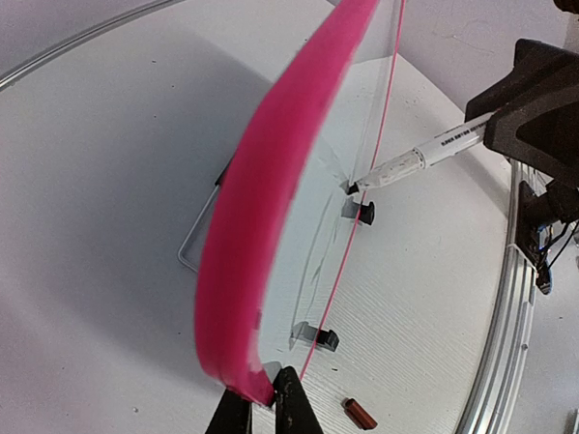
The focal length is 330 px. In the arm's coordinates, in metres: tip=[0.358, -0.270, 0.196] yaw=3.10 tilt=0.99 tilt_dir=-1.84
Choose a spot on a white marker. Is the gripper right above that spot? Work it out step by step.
White marker: pixel (444, 146)
Spot straight below the gripper: (196, 375)
Offset right in the image ≈ 0.062 m
Offset up in the image ≈ 0.079 m
Image right, in the arm's axes = (cos(yaw), sin(yaw)) = (cos(3.10), sin(3.10)) = (-0.999, 0.042)
Image up, in the arm's axes = (-sin(yaw), cos(yaw)) = (-0.042, -0.999)
Move = offset right × image right + offset up × image up = 0.062 × (-0.999, 0.042) + 0.079 × (-0.042, -0.999) = (-0.065, -0.076) m
New position = tip + move = (0.358, -0.270) + (-0.065, -0.076) = (0.293, -0.346) m
Distance to move = √((-0.065)² + (-0.076)²) = 0.100 m
Lined up (within 0.02 m)? 0.100 ≥ 0.02, so no
